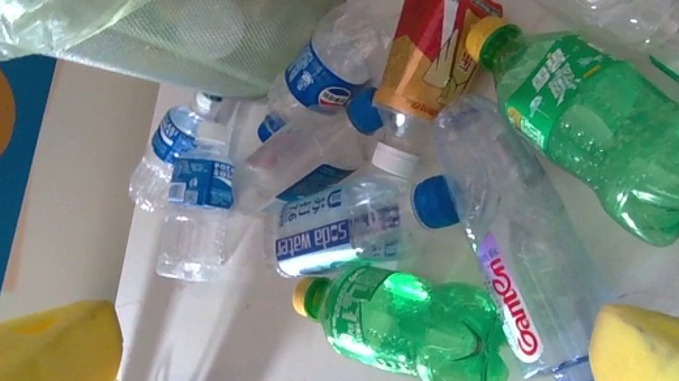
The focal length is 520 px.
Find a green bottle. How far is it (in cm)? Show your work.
Location: (393, 321)
Opposite edges: (393, 373), (412, 275)
Apparent size = sqrt((412 - 393)**2 + (373 - 275)**2) = 100 px
Actual size ~ 5.8 cm
Depth = focal length * actual size / apparent size = 520 * 5.8 / 100 = 30.2 cm
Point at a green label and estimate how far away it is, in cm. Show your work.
Location: (536, 106)
Opposite edges: (520, 131), (589, 45)
Apparent size = sqrt((589 - 520)**2 + (131 - 45)**2) = 110 px
Actual size ~ 5.4 cm
Depth = focal length * actual size / apparent size = 520 * 5.4 / 110 = 25.5 cm
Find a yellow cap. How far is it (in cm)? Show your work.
Location: (483, 28)
Opposite edges: (468, 52), (495, 17)
Apparent size = sqrt((495 - 468)**2 + (52 - 17)**2) = 44 px
Actual size ~ 2.6 cm
Depth = focal length * actual size / apparent size = 520 * 2.6 / 44 = 30.7 cm
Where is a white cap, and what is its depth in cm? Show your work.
Location: (391, 158)
Opposite edges: (373, 152), (413, 168)
Apparent size = sqrt((413 - 373)**2 + (168 - 152)**2) = 43 px
Actual size ~ 2.9 cm
Depth = focal length * actual size / apparent size = 520 * 2.9 / 43 = 35.1 cm
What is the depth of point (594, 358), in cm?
9.5
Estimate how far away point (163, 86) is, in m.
0.742
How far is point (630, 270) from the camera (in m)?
0.264
